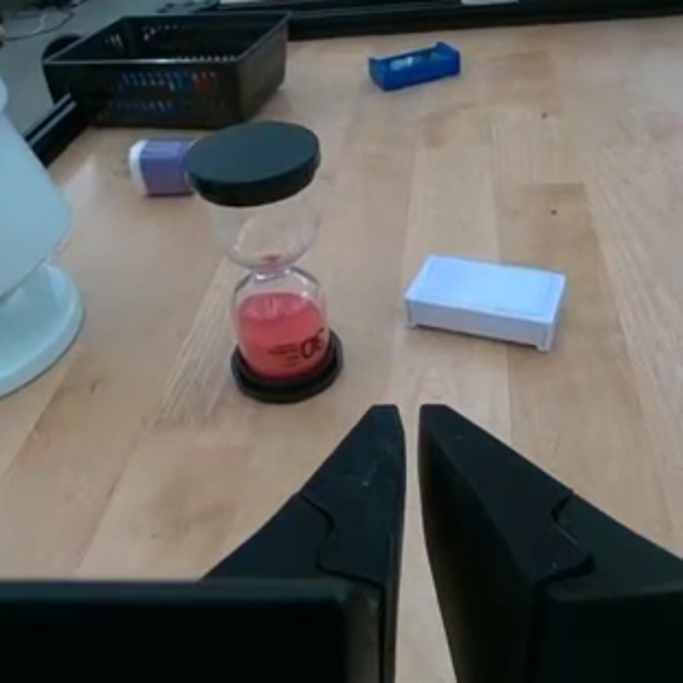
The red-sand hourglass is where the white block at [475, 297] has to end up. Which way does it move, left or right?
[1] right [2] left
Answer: 2
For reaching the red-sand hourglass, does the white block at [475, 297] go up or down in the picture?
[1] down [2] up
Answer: 2
